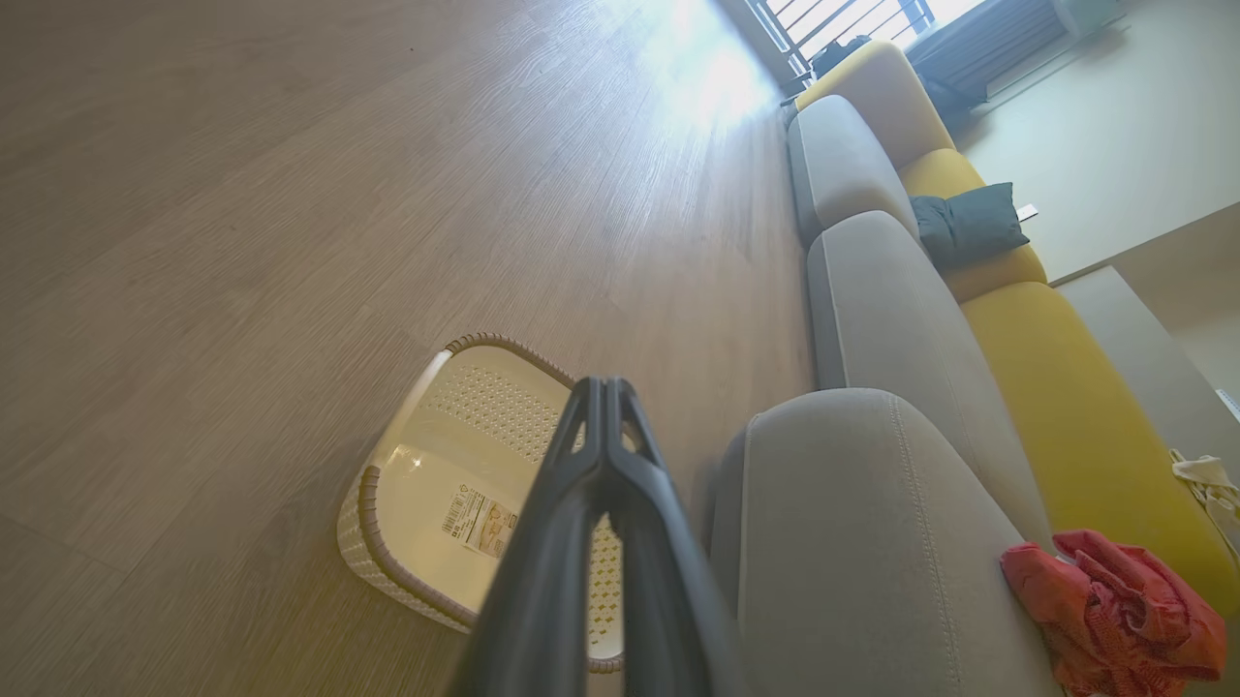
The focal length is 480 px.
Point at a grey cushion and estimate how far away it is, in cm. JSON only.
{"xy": [846, 180], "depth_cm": 180.4}
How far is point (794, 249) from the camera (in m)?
1.776
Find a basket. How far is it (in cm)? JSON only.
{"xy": [449, 468], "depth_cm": 51.5}
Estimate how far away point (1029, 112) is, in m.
2.583
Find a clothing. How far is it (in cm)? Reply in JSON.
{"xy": [1134, 632], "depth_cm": 44.8}
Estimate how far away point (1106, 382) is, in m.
1.295
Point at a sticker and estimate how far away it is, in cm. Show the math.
Position in the image: (480, 521)
Opposite edges: (467, 546), (490, 499)
Size in the image = √((490 - 467)² + (546 - 499)²) = 52 px
Real size ≈ 5.3 cm
Depth = focal length · real size / size in the image = 480 · 5.3 / 52 = 48.9 cm
